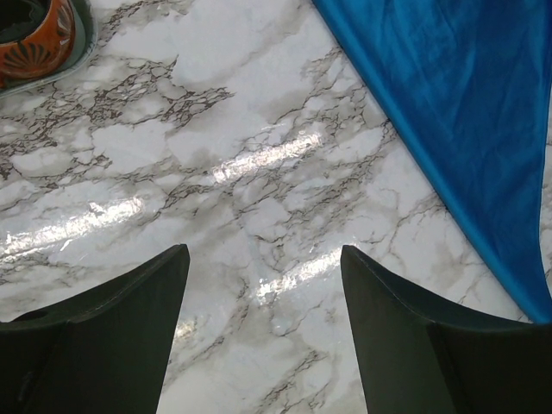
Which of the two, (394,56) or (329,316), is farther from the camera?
(394,56)

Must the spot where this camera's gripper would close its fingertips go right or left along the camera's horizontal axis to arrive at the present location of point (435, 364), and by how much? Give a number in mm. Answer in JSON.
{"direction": "right", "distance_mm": 36}

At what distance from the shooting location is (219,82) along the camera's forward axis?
1.013 feet

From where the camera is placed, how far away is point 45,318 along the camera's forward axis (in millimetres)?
71

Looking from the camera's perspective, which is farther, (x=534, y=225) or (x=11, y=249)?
(x=534, y=225)

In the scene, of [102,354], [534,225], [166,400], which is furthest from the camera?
[534,225]

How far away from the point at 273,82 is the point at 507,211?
0.33 metres

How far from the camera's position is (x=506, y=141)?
0.42 meters

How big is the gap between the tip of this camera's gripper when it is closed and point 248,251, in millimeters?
167

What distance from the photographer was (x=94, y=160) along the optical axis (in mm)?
274

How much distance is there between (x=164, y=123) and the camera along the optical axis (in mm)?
292

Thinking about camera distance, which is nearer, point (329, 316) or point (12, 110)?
point (12, 110)

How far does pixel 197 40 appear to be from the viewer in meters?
0.30

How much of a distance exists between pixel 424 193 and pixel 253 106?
0.701 feet

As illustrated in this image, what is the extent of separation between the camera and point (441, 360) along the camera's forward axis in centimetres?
6.1

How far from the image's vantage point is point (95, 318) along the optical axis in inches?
2.96

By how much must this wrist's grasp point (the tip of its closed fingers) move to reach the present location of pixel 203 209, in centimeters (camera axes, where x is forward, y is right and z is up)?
(15.2, -6.1, 2.1)

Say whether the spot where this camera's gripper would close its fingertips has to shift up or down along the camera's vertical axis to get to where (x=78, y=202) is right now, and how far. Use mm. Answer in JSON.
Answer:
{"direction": "up", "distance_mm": 26}

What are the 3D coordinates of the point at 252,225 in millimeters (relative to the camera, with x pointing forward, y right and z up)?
(315, -24, -13)

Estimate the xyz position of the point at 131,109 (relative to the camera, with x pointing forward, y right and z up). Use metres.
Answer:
(0.284, -0.124, 0.086)

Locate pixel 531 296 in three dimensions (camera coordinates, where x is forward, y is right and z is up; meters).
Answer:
(0.420, 0.319, -0.107)

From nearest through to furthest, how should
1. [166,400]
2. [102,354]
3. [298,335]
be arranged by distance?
1. [102,354]
2. [166,400]
3. [298,335]

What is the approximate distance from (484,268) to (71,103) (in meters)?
0.47

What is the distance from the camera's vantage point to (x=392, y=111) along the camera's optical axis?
0.36 m

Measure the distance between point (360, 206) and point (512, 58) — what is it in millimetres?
296

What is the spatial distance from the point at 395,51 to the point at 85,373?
402 mm

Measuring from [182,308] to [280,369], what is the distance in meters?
0.11
